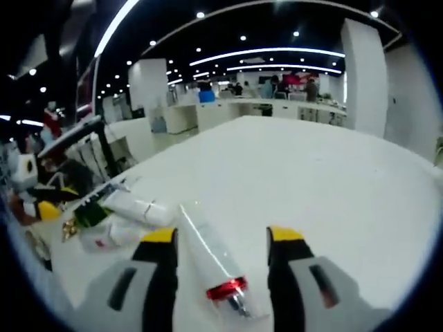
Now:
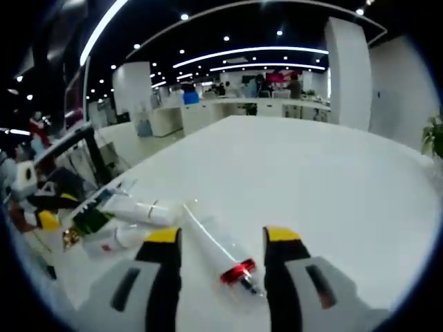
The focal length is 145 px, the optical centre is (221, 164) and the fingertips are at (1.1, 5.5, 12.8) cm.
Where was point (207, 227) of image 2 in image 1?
[201, 233]
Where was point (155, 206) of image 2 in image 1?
[153, 204]
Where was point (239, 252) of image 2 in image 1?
[230, 264]
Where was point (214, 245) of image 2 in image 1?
[206, 254]
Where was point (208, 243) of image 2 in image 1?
[199, 251]
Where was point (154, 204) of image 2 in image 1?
[152, 202]
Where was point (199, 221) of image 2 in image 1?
[195, 226]
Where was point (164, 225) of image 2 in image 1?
[159, 225]
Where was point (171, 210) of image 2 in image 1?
[169, 210]
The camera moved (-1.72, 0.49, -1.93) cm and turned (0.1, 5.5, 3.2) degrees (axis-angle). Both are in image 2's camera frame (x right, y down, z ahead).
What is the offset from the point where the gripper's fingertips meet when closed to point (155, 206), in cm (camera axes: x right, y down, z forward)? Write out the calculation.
Match in image 1: (153, 204)
Lens distortion: too large to triangulate
Depth ≈ 21.1 cm
Right of the camera ≈ -10.8 cm
Down from the camera ≈ 6.8 cm
From the fingertips = (right, down, depth) - fingertips = (-10.8, 6.8, 21.1) - (1.1, 5.5, 12.8) = (-11.9, 1.3, 8.3) cm
Between the fingers? no
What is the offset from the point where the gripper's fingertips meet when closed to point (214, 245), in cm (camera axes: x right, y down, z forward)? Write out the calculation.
Match in image 1: (206, 254)
Lens distortion: too large to triangulate
Depth ≈ 13.8 cm
Right of the camera ≈ -0.7 cm
Down from the camera ≈ 8.7 cm
From the fingertips = (right, down, depth) - fingertips = (-0.7, 8.7, 13.8) - (1.1, 5.5, 12.8) = (-1.8, 3.2, 1.0) cm
Between the fingers? no
